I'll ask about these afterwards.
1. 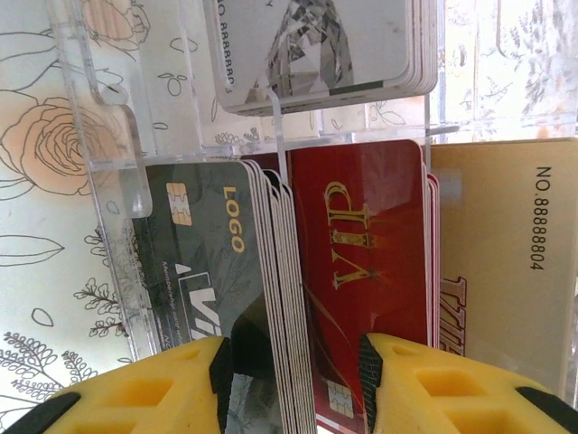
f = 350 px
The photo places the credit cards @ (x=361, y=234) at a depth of 8.6 cm.
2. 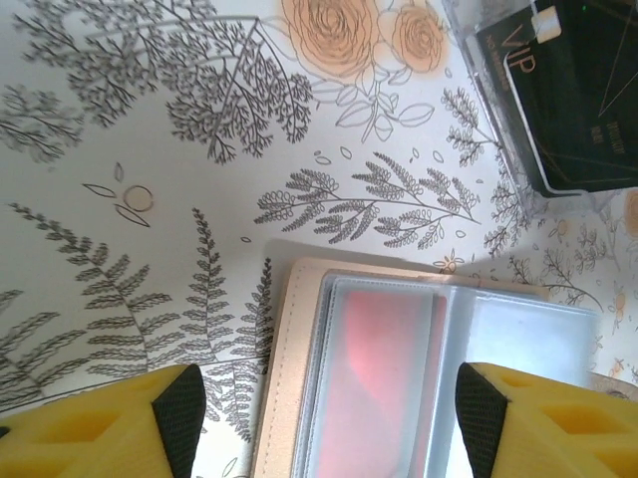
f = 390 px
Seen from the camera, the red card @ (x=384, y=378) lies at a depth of 15.4 cm.
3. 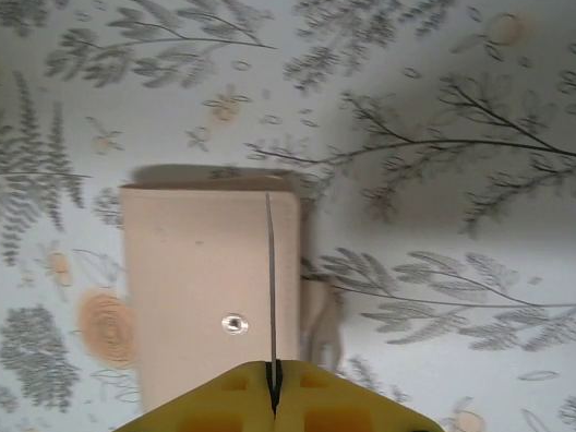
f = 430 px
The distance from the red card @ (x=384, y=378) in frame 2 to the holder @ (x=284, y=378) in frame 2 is 4.3 cm.
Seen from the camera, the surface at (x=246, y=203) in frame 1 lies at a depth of 7.4 cm.
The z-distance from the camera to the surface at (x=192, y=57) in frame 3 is 16.5 cm.
